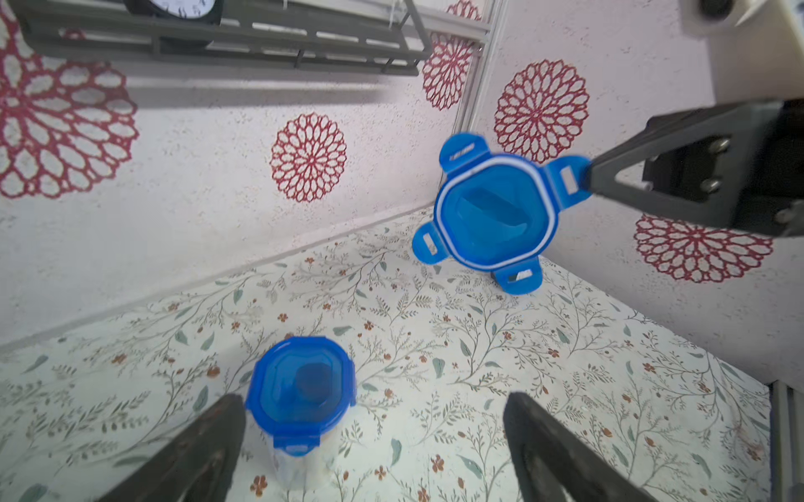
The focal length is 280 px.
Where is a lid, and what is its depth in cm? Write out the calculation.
Position in the image: (302, 391)
Endpoints: (262, 357), (337, 422)
Apparent size = sqrt((337 - 262)^2 + (422 - 357)^2) = 99 px
True size: about 8.5 cm
Distance = focal length * true size / apparent size = 280 * 8.5 / 99 = 24.0 cm
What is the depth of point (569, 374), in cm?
44.1
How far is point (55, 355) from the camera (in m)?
0.37
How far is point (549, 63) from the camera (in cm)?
62.7
